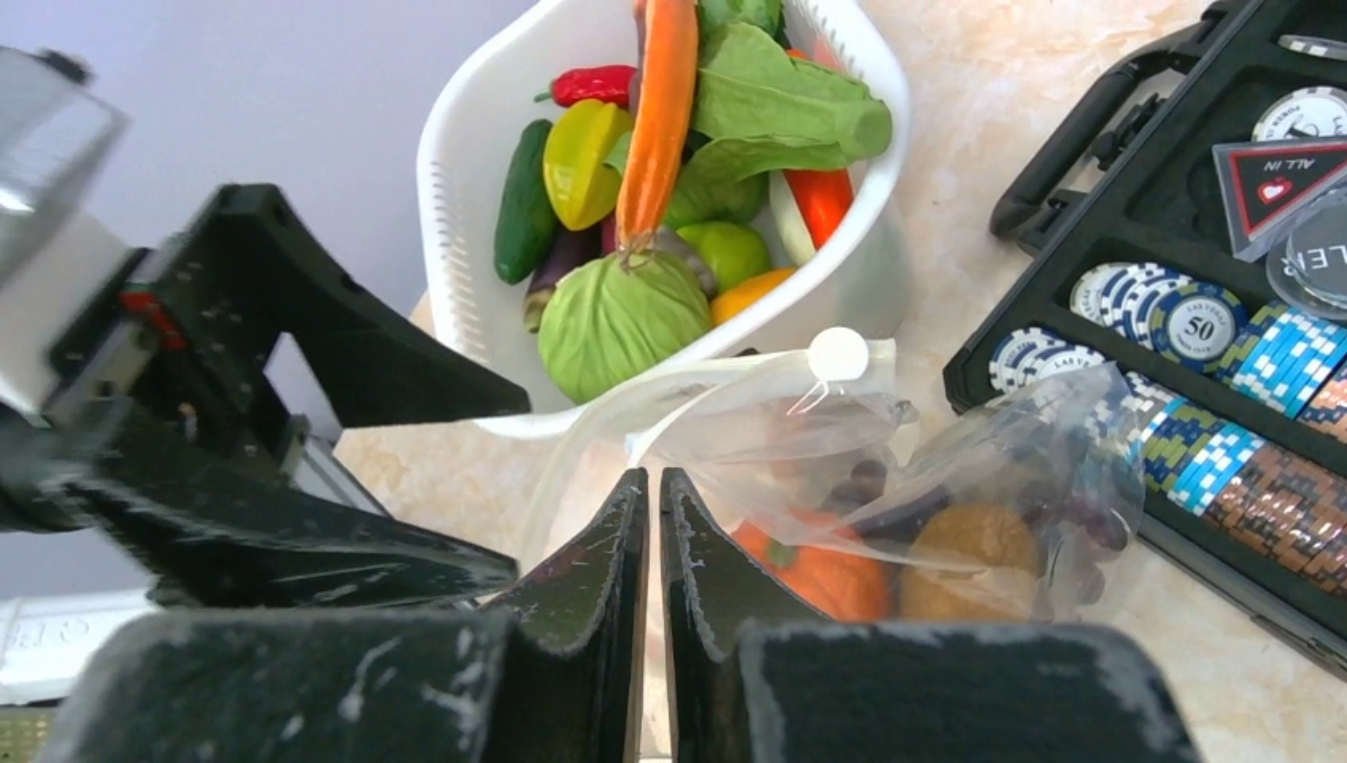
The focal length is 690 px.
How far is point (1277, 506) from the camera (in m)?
0.251
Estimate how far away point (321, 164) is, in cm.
65.0
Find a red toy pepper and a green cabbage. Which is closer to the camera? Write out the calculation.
Red toy pepper: pixel (601, 83), depth ≈ 50.9 cm
Green cabbage: pixel (629, 310), depth ≈ 35.7 cm
Comparison: 35.7 < 50.9
Closer: green cabbage
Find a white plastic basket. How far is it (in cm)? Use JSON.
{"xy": [577, 32], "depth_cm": 51.6}
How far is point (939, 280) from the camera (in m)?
0.422
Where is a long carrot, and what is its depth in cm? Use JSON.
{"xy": [666, 54], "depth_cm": 35.8}
